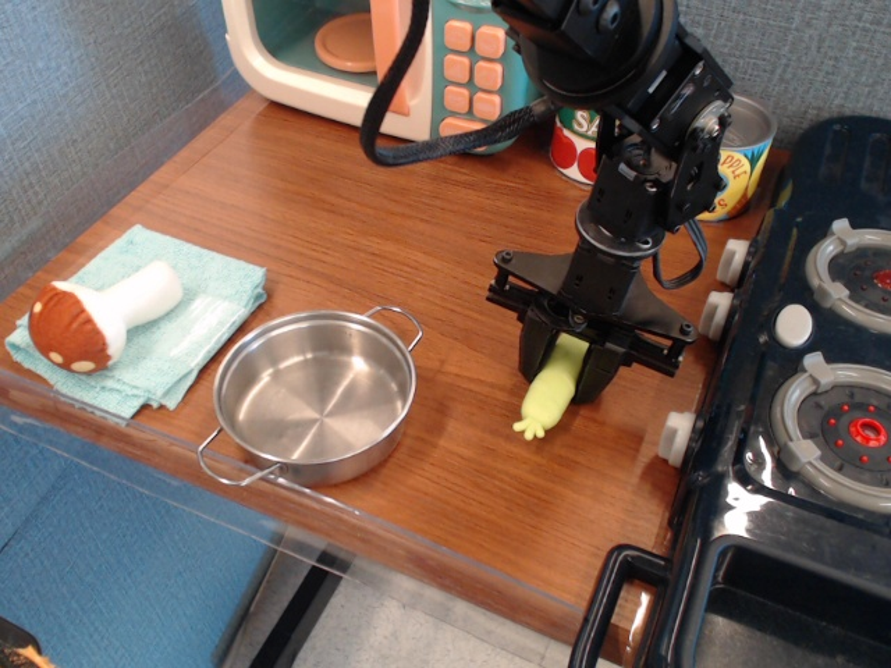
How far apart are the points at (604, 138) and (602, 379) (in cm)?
12.6
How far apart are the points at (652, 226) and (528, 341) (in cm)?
9.6
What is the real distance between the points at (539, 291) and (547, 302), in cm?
0.7
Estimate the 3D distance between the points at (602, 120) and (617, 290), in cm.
8.0
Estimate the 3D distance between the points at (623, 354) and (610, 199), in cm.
8.4
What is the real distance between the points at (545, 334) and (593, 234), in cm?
7.1
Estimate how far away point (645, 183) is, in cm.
33.9
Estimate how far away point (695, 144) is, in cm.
31.5
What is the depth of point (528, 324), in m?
0.420
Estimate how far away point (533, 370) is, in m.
0.443
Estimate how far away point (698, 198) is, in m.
0.352
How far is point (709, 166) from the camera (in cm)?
33.7
